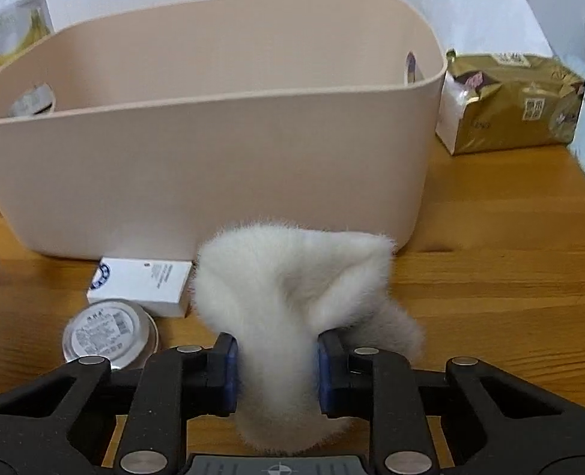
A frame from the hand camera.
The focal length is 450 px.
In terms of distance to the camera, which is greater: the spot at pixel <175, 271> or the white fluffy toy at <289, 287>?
spot at pixel <175, 271>
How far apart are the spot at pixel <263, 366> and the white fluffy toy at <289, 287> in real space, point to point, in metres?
0.024
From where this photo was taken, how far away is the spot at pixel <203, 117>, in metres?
0.182
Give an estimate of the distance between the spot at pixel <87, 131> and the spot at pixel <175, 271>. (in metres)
0.097
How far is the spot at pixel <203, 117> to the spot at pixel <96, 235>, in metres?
0.113
